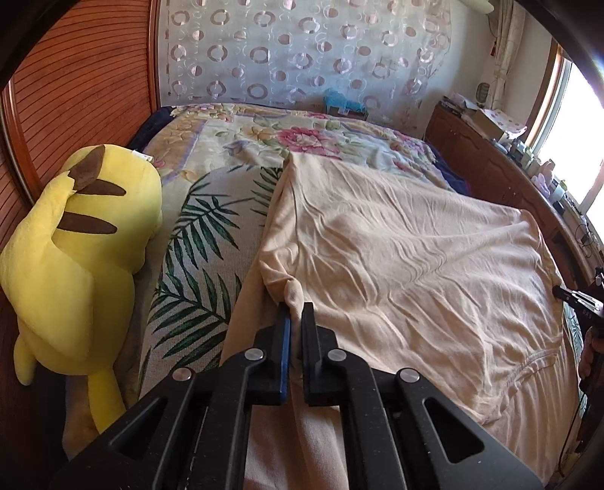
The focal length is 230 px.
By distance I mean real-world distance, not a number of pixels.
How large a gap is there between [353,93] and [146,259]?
1.850 meters

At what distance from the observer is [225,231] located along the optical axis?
0.177 metres

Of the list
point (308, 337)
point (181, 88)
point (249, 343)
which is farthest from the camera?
point (181, 88)

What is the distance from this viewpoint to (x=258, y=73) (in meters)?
1.329

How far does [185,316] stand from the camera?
130 millimetres

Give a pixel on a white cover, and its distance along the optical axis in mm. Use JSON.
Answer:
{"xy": [204, 241], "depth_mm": 168}

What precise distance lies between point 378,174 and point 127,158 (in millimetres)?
365

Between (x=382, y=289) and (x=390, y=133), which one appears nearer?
(x=382, y=289)

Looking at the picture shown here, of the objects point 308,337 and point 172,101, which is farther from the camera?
point 172,101

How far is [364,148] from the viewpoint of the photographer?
2.963ft

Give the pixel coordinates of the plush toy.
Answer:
[75, 256]

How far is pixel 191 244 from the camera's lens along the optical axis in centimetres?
16.5

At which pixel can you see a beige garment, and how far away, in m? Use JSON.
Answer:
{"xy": [396, 264], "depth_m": 0.165}

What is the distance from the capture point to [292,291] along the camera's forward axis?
118 mm

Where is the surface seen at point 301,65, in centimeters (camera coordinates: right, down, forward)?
(4.1, -138.8, 130.9)

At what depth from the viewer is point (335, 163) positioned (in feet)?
0.727

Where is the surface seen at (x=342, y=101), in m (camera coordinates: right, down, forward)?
(0.357, -1.161, 1.474)

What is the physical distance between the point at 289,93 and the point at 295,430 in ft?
6.289

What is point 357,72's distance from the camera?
1.352 metres

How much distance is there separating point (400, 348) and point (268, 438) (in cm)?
9.5

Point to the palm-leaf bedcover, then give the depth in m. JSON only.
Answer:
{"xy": [196, 271], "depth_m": 0.151}
